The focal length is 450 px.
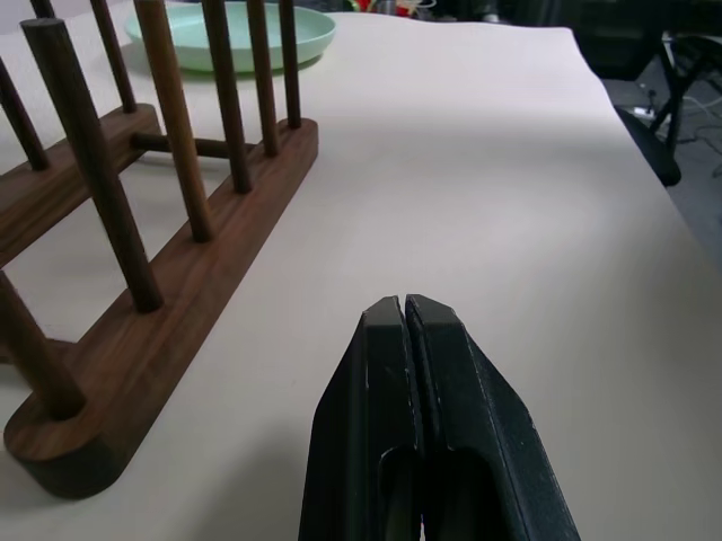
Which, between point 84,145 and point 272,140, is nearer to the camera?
point 84,145

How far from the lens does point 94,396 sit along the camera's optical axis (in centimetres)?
11.6

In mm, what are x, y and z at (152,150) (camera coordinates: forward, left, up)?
(259, 122, 72)

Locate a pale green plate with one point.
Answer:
(235, 30)

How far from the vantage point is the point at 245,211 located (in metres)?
0.19

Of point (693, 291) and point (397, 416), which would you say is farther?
point (693, 291)

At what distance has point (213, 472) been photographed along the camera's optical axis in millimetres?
118

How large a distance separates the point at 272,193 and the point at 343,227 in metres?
0.04

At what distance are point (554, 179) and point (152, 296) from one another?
22.0 cm

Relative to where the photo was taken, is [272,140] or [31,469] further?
[272,140]

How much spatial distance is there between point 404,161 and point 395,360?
21.1cm

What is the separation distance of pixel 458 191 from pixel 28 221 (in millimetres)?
203

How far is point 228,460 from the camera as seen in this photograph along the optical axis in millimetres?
121

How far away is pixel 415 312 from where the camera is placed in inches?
3.42

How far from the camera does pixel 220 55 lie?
16.4cm

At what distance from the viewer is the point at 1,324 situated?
0.303 ft

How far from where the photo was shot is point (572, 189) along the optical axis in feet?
0.81

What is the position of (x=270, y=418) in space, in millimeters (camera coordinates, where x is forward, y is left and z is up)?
(131, 27, -43)
